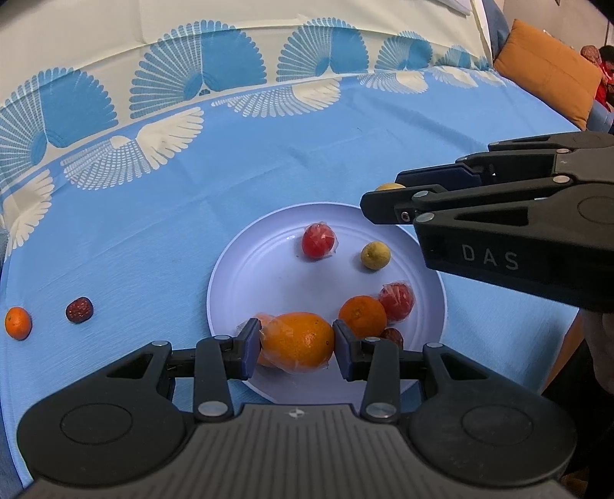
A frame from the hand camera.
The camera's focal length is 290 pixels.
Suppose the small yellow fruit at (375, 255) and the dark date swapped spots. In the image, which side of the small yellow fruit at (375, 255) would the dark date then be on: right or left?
right
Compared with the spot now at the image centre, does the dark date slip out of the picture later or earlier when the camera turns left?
later
